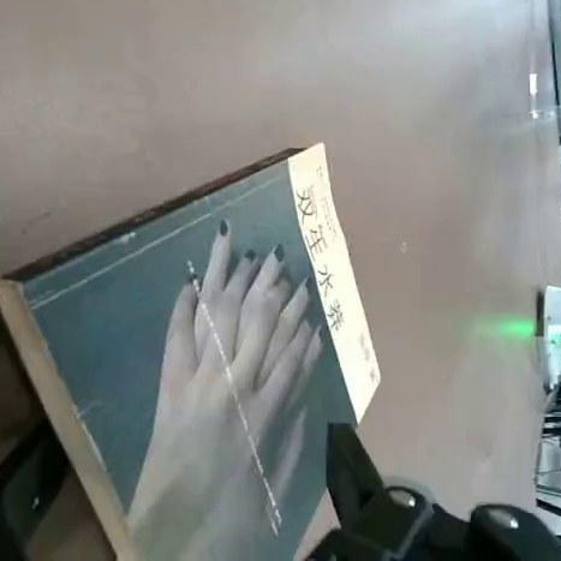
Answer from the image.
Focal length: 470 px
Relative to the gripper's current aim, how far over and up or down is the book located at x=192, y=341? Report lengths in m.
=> 0.003 metres left, 0.026 metres up
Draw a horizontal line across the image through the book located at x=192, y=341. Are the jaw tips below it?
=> yes
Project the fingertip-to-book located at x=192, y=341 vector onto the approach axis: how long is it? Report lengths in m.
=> 0.016 metres
